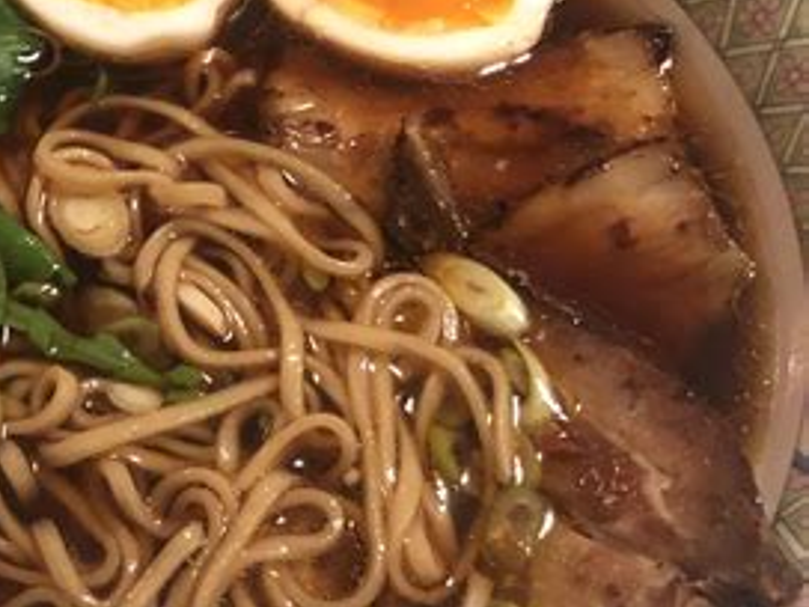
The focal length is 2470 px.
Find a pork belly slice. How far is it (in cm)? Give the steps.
Pixel: (474, 117)
Opposite edges: (269, 132), (673, 102)
Span in the image = √((673 − 269)² + (132 − 102)²) = 405 px
True span ≈ 7.3 cm
Depth = focal length × true span / span in the image = 2470 × 7.3 / 405 = 44.5 cm
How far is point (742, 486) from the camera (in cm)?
39.3
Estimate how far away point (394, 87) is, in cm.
46.0
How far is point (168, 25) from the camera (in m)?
0.46
